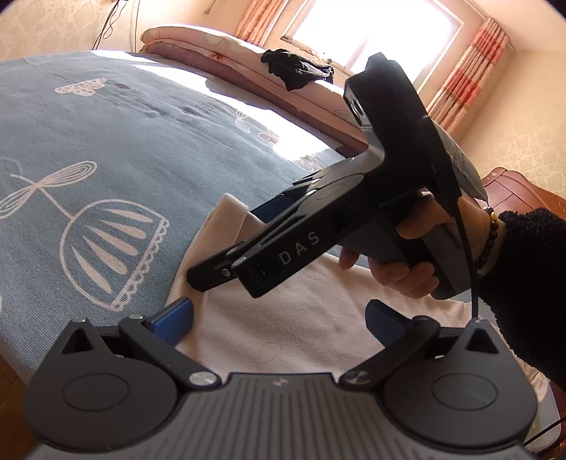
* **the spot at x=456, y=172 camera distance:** 98 centimetres.
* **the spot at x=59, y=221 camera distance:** 15 centimetres.
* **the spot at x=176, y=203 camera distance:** 24 centimetres.
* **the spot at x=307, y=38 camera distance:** 201 centimetres.
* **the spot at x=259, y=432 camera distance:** 4 centimetres.
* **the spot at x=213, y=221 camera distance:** 20 centimetres.
